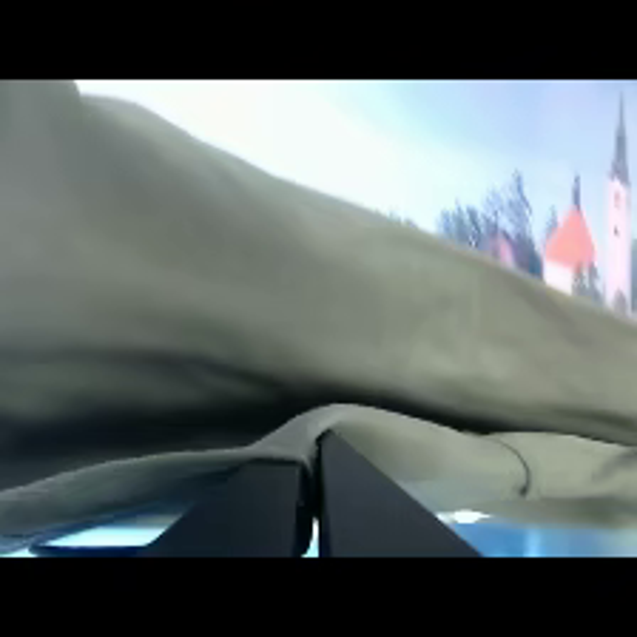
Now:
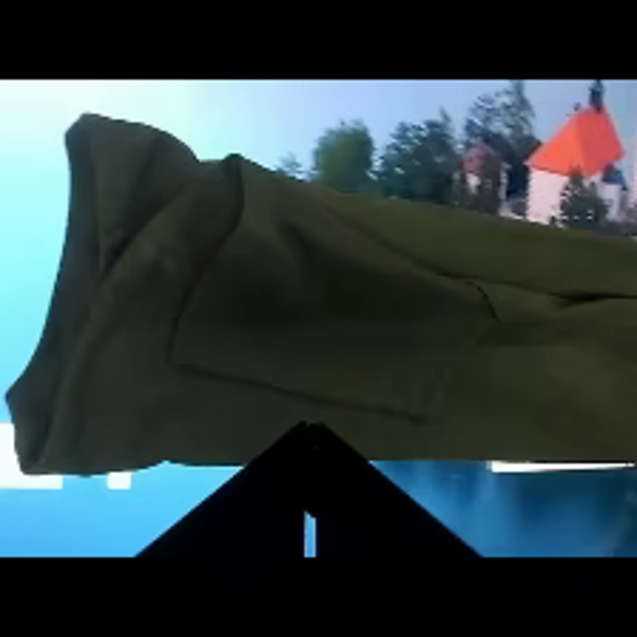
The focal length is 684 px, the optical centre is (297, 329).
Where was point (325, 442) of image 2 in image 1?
on the gripper
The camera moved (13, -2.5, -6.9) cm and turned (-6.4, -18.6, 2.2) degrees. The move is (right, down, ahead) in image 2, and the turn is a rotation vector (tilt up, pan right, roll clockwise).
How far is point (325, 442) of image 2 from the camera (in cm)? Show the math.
Match in image 1: it moves with the camera, so can't triangulate
Depth by eye ≈ 14.8 cm
